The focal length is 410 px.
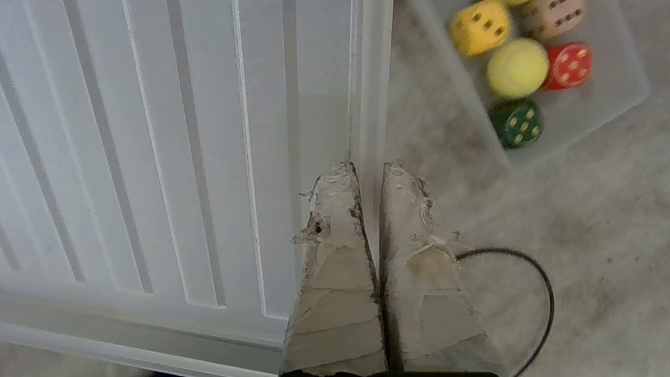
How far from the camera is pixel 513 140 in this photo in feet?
1.63

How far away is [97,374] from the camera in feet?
1.99

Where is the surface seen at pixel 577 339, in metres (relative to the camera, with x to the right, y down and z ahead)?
(0.376, 0.234, 0.631)

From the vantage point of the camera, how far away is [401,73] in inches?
20.69

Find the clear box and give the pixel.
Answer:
(617, 91)

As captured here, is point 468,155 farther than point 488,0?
Yes

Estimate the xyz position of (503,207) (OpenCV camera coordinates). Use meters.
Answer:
(0.234, 0.027, 0.574)

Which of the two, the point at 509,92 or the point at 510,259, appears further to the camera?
the point at 510,259

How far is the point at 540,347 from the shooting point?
0.63m

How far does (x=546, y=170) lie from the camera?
0.57m

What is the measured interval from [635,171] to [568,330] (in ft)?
0.83

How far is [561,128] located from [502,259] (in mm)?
202

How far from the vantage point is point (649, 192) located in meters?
0.58

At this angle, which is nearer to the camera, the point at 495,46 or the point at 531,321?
the point at 495,46

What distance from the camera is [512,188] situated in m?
0.57

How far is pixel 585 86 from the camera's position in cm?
50.0

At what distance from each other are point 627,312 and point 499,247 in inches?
9.54

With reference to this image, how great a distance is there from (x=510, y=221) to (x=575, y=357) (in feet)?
0.86
